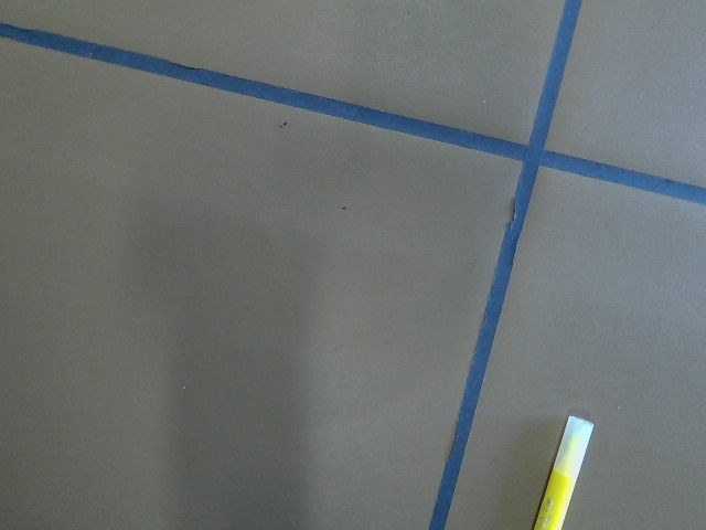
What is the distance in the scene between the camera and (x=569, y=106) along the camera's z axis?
323 millimetres

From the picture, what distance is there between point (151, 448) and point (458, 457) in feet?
0.667

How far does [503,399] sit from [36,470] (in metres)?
0.314

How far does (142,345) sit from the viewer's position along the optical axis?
334mm

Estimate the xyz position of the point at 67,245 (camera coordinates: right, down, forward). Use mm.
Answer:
(-186, -11, 330)

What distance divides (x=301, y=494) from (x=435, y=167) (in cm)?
23.2

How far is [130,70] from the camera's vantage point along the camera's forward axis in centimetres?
32.3

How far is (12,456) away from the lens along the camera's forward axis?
339 millimetres

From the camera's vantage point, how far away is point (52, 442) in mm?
338

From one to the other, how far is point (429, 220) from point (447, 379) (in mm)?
105

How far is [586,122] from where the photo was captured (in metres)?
0.324

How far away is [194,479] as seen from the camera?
33.9 centimetres

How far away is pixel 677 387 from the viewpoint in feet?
1.096

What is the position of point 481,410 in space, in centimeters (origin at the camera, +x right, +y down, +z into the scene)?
(8.4, 9.7, 33.6)

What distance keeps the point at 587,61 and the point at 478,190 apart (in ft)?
0.346

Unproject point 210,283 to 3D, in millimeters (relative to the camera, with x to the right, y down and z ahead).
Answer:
(-94, 13, 331)

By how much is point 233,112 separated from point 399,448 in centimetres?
24.4

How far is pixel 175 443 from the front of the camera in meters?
0.338
